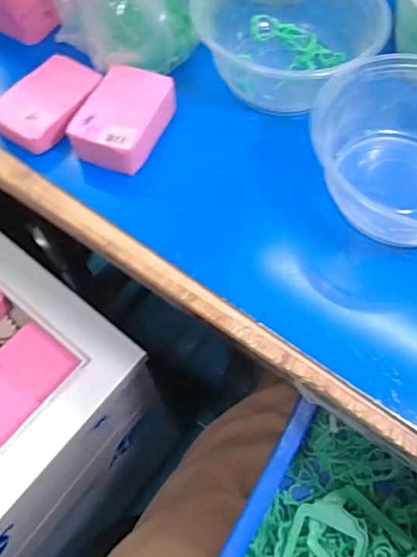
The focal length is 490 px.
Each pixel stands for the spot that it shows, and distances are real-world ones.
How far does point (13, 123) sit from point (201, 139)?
0.13 metres

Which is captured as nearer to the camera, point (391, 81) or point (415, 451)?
point (415, 451)

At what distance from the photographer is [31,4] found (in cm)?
35.8

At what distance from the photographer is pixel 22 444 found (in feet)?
1.39

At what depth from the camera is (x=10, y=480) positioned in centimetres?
41.4

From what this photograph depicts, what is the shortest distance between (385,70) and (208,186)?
0.463 feet

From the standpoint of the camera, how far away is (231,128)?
0.35 meters

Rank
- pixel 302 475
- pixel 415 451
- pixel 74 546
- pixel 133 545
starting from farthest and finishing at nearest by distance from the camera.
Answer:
1. pixel 74 546
2. pixel 133 545
3. pixel 302 475
4. pixel 415 451

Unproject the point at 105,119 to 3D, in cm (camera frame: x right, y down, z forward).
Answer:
(-6.7, -10.6, 32.1)

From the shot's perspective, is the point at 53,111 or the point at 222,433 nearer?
the point at 53,111

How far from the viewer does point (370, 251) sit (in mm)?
307

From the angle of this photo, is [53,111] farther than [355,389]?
Yes

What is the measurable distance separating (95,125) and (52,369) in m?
0.23

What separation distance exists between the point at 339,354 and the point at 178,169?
0.17 metres

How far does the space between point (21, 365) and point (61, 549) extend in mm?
287

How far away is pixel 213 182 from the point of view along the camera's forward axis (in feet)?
1.10

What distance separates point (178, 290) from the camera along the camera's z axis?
0.992 feet

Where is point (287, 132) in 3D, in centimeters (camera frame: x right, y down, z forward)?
(5.7, -10.6, 34.2)

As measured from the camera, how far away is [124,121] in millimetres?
320

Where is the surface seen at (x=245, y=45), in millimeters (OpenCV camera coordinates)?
(30, -188, 377)

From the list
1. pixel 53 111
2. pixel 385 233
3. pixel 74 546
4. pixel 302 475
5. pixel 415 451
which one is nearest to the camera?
pixel 415 451

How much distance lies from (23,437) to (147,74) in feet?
0.98

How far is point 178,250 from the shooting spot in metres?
0.31
